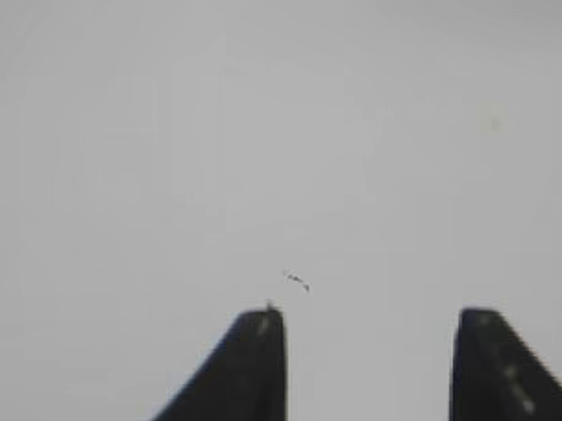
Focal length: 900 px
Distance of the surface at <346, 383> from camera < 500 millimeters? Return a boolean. true
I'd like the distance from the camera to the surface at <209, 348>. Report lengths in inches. 15.7
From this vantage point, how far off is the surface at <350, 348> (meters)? 0.391
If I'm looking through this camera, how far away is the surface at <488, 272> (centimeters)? 40.5
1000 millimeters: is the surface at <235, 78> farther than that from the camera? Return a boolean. false
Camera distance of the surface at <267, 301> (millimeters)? 410
